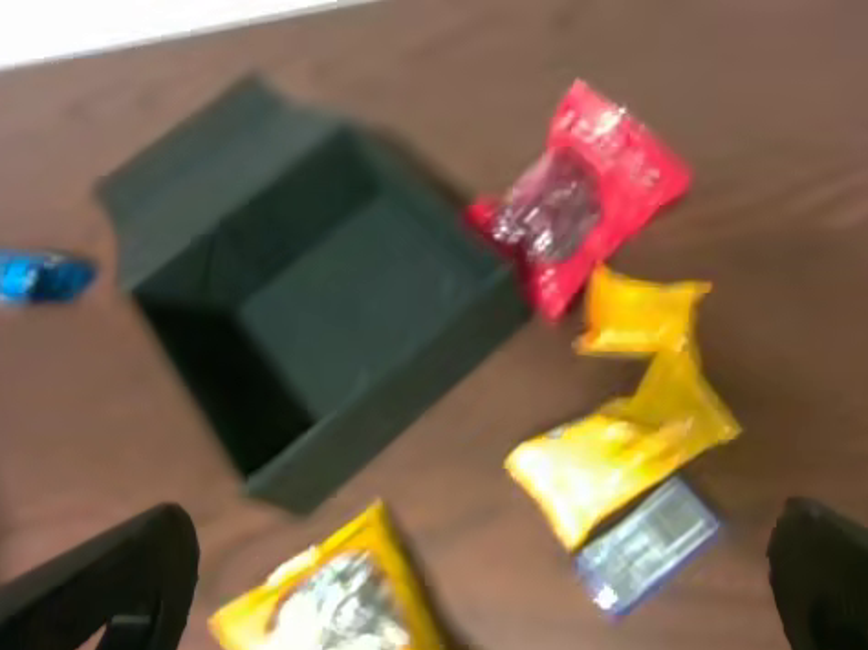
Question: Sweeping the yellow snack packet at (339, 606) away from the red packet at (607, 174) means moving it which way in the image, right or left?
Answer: Left.

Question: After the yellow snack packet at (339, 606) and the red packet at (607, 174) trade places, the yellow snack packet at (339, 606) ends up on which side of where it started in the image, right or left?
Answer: Right.

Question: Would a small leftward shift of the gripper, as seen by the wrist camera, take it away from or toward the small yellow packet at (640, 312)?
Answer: Away from.

